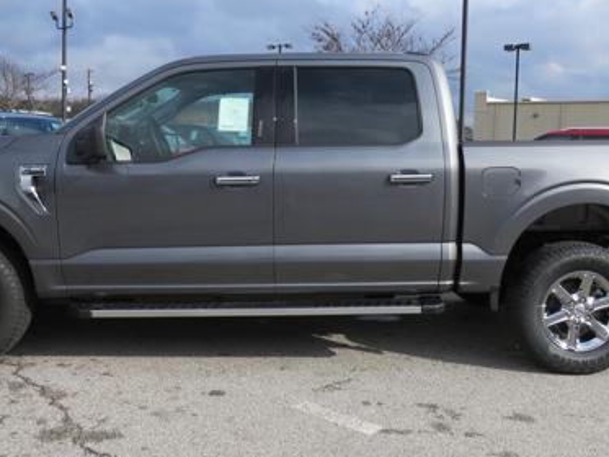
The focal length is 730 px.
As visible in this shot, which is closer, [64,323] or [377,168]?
[377,168]

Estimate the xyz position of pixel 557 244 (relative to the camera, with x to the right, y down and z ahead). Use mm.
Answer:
(1633, 98, 4732)

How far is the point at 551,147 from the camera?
4.55m

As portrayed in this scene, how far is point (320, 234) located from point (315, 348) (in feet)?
3.32

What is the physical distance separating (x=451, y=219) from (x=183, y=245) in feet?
5.44

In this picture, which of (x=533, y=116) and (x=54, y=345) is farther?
(x=533, y=116)

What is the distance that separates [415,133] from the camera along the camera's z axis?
456cm

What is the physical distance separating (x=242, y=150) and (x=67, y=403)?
5.76 feet

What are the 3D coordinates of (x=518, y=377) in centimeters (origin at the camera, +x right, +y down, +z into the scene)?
(134, 93, 462)

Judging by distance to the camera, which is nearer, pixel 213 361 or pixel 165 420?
pixel 165 420

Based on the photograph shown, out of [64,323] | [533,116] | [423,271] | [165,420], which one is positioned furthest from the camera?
[533,116]

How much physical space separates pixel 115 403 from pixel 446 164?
7.84 feet

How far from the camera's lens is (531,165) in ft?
14.8

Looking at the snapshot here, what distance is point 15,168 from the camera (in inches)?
175

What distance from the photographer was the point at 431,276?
464 cm

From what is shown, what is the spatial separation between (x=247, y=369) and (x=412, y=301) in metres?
1.13

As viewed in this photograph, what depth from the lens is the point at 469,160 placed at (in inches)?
178

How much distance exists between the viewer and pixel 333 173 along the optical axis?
445cm

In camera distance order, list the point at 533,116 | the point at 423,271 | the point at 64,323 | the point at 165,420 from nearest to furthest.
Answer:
1. the point at 165,420
2. the point at 423,271
3. the point at 64,323
4. the point at 533,116

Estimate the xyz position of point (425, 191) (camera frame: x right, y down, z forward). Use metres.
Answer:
(0.74, -0.23, 4.49)

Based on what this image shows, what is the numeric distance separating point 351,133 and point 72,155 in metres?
1.71

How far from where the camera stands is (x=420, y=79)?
15.2ft

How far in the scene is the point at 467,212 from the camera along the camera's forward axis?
4.55 meters
